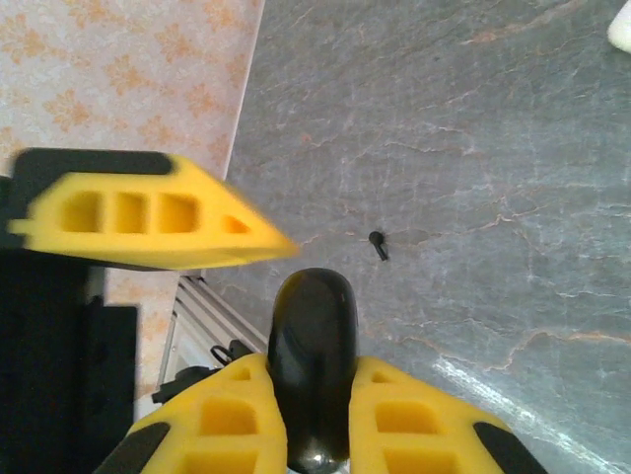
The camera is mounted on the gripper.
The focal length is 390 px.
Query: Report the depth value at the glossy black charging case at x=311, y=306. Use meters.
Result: It's about 0.084 meters away.
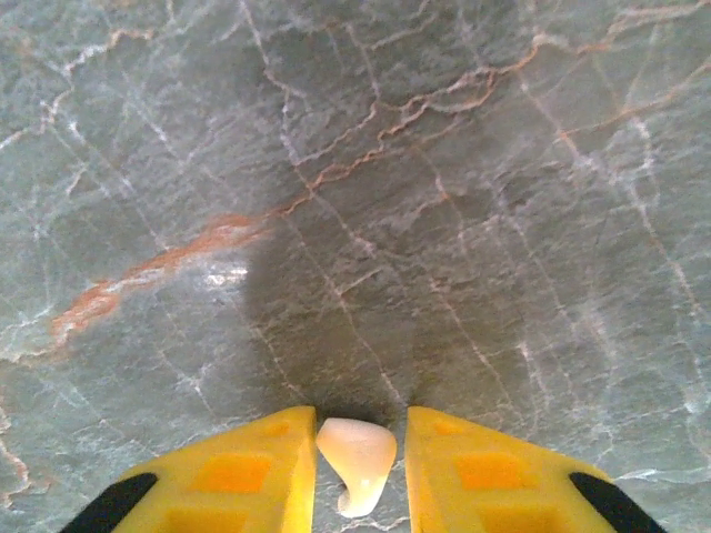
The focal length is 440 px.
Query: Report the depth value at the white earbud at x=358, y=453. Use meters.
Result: It's about 0.086 meters away.
